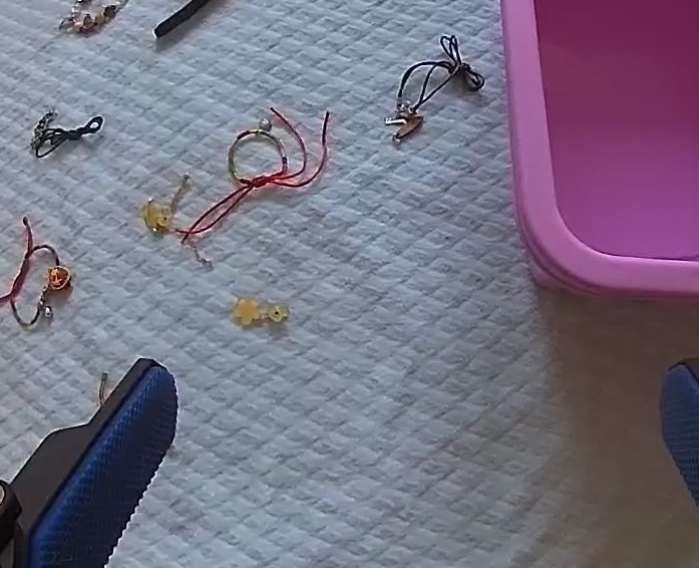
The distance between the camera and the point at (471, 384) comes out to 41.6 cm.
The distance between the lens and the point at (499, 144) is 44.1 cm.
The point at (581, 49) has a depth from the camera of 44.3 cm.
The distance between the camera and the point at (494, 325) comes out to 42.1 cm.
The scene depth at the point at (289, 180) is 45.8 cm.
